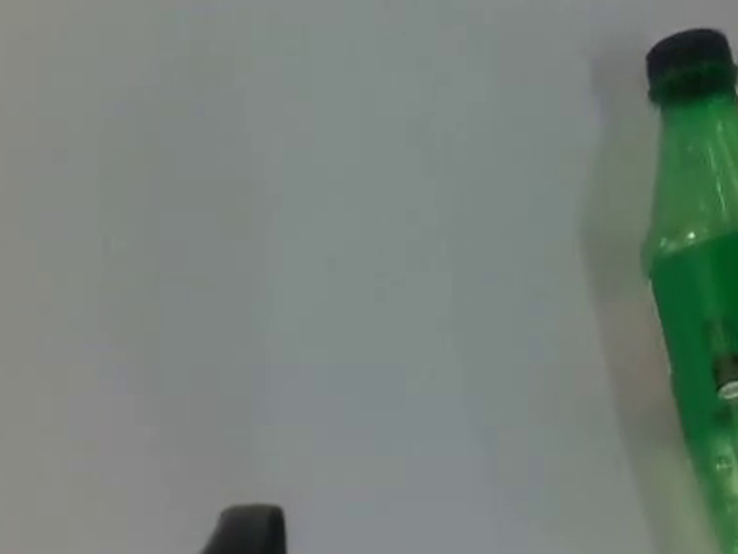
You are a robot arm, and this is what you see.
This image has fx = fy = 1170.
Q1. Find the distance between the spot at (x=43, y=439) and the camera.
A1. approx. 382 millimetres

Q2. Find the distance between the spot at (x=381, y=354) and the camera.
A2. approx. 407 millimetres

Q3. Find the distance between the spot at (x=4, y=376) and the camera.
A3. approx. 388 millimetres

